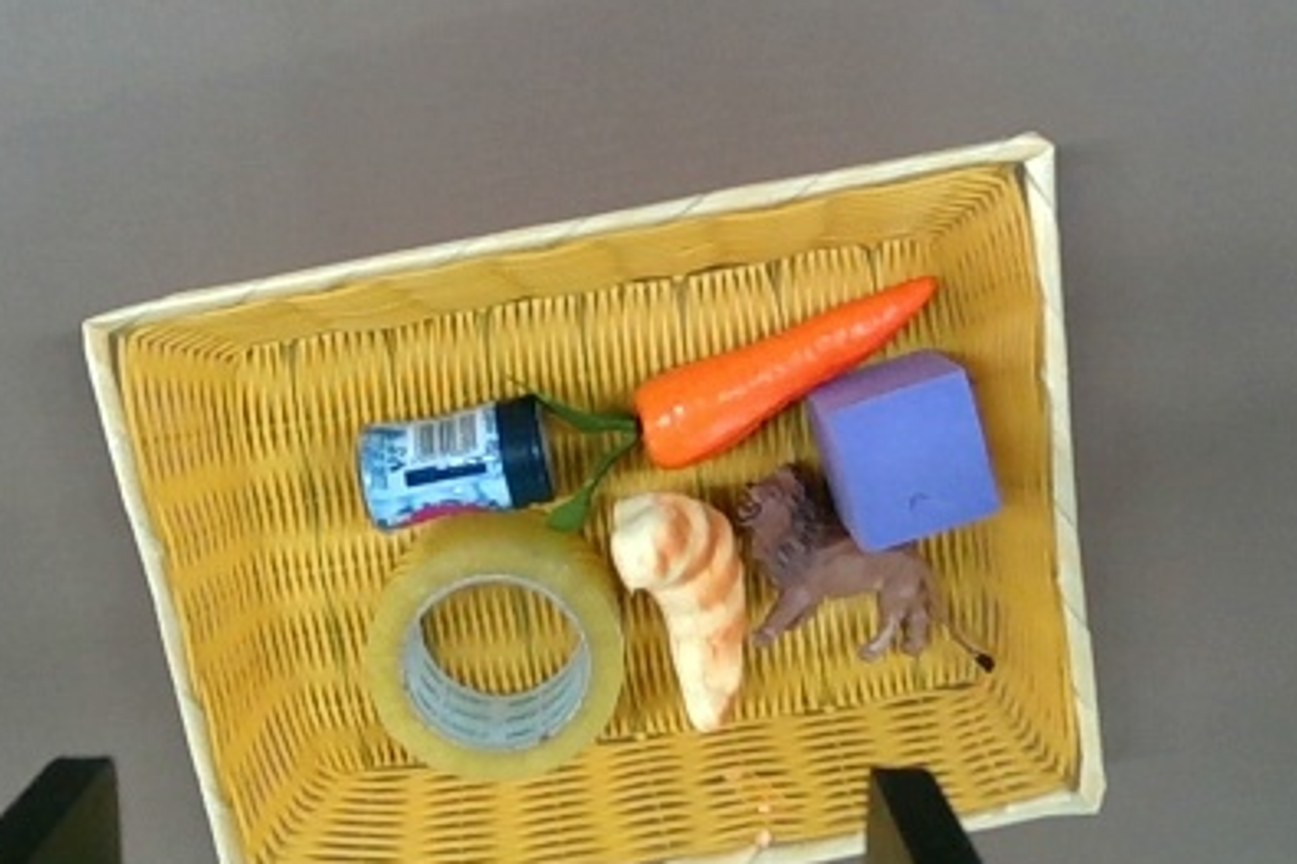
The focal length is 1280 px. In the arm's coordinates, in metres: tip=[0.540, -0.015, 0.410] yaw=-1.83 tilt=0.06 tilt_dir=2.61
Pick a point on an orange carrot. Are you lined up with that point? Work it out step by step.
Orange carrot: at (701, 409)
Going straight down, the gripper lands at: (570, 306)
Offset right in the picture ≈ 0.055 m
Offset up in the picture ≈ -0.038 m
Picture right, in the arm's axes = (cos(yaw), sin(yaw)) = (cos(-1.83), sin(-1.83)) = (-0.256, -0.967)
Picture up, in the arm's axes = (-sin(yaw), cos(yaw)) = (0.967, -0.256)
Move = offset right × picture right + offset up × picture up = 0.055 × (-0.256, -0.967) + (-0.038) × (0.967, -0.256) = (-0.051, -0.043) m
Target = tip + move = (0.540, -0.015) + (-0.051, -0.043) = (0.489, -0.058) m
Length of the move = √((-0.051)² + (-0.043)²) = 0.067 m
Lined up (within 0.02 m)? 0.067 ≥ 0.02, so no
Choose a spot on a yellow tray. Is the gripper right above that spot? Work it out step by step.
Yellow tray: at (241, 392)
Going straight down, the gripper lands at: (570, 306)
Offset right in the picture ≈ -0.149 m
Offset up in the picture ≈ -0.038 m
Picture right, in the arm's axes = (cos(yaw), sin(yaw)) = (cos(-1.83), sin(-1.83)) = (-0.256, -0.967)
Picture up, in the arm's axes = (-sin(yaw), cos(yaw)) = (0.967, -0.256)
Move = offset right × picture right + offset up × picture up = -0.149 × (-0.256, -0.967) + (-0.038) × (0.967, -0.256) = (0.001, 0.154) m
Target = tip + move = (0.540, -0.015) + (0.001, 0.154) = (0.541, 0.139) m
Length of the move = √(0.001² + 0.154²) = 0.154 m
Lined up (within 0.02 m)? 0.154 ≥ 0.02, so no
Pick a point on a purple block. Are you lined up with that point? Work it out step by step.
Purple block: at (898, 428)
Going straight down, the gripper lands at: (570, 306)
Offset right in the picture ≈ 0.135 m
Offset up in the picture ≈ -0.043 m
Picture right, in the arm's axes = (cos(yaw), sin(yaw)) = (cos(-1.83), sin(-1.83)) = (-0.256, -0.967)
Picture up, in the arm's axes = (-sin(yaw), cos(yaw)) = (0.967, -0.256)
Move = offset right × picture right + offset up × picture up = 0.135 × (-0.256, -0.967) + (-0.043) × (0.967, -0.256) = (-0.076, -0.120) m
Target = tip + move = (0.540, -0.015) + (-0.076, -0.120) = (0.464, -0.135) m
Length of the move = √((-0.076)² + (-0.120)²) = 0.142 m
Lined up (within 0.02 m)? 0.142 ≥ 0.02, so no
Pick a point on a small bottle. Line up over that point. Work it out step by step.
Small bottle: at (474, 458)
Going straight down, the gripper lands at: (570, 306)
Offset right in the picture ≈ -0.040 m
Offset up in the picture ≈ -0.057 m
Picture right, in the arm's axes = (cos(yaw), sin(yaw)) = (cos(-1.83), sin(-1.83)) = (-0.256, -0.967)
Picture up, in the arm's axes = (-sin(yaw), cos(yaw)) = (0.967, -0.256)
Move = offset right × picture right + offset up × picture up = -0.040 × (-0.256, -0.967) + (-0.057) × (0.967, -0.256) = (-0.045, 0.053) m
Target = tip + move = (0.540, -0.015) + (-0.045, 0.053) = (0.495, 0.038) m
Length of the move = √((-0.045)² + 0.053²) = 0.070 m
Lined up already (within 0.02 m)? 0.070 ≥ 0.02, so no
